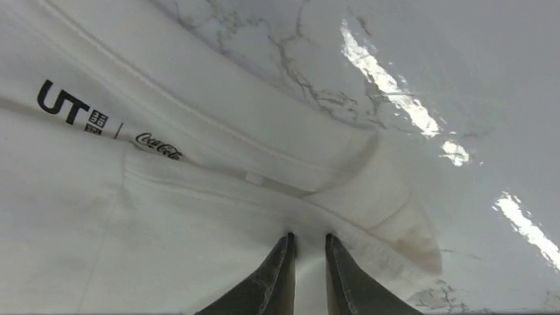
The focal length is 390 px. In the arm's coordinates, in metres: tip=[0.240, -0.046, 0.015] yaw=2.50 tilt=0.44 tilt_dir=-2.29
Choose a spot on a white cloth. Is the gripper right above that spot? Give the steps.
White cloth: at (145, 221)
Spot straight below the gripper: (309, 238)
Gap right in the picture ≈ -0.061 m
Gap up in the picture ≈ 0.010 m
Picture right, in the arm's axes = (cos(yaw), sin(yaw)) = (cos(2.50), sin(2.50)) = (-0.801, 0.598)
Picture up, in the arm's axes = (-sin(yaw), cos(yaw)) = (-0.598, -0.801)
Move = gap right · picture right + gap up · picture up = -0.061 · (-0.801, 0.598) + 0.010 · (-0.598, -0.801) = (0.043, -0.044) m
New position = tip + move = (0.240, -0.046) + (0.043, -0.044) = (0.283, -0.090) m
Length of the move = √(0.043² + (-0.044)²) = 0.062 m
Lined up (within 0.02 m)? 0.062 ≥ 0.02, so no
